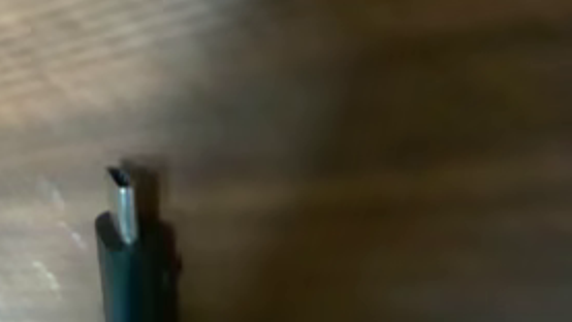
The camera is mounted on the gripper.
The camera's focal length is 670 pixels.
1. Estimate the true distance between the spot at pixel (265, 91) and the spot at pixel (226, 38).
Straight-line distance, the spot at pixel (265, 91) to the spot at pixel (226, 38): 0.7 cm.
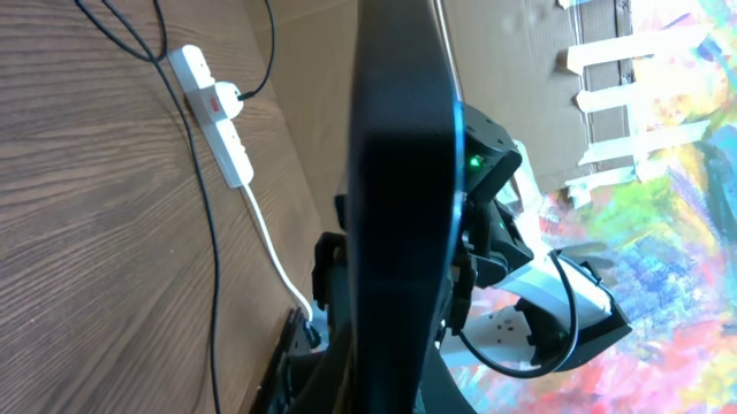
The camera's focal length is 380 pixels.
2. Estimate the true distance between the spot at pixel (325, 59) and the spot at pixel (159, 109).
Straight-line distance, the spot at pixel (325, 59) to the spot at pixel (159, 109): 54.5 cm.
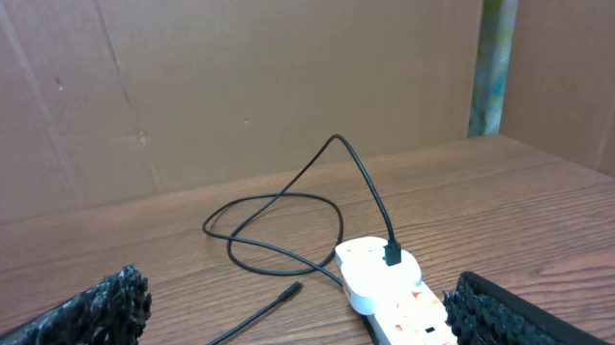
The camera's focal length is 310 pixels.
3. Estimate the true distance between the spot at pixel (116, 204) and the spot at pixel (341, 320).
Straight-line distance, the spot at pixel (116, 204) to the spot at pixel (341, 320): 49.2 cm.
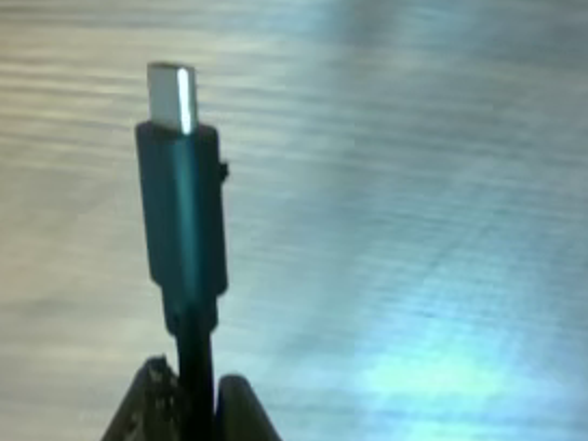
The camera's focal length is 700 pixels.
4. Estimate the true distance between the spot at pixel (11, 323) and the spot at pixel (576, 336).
Straight-line distance, the spot at pixel (11, 323) to the spot at pixel (576, 336): 15.0 cm.
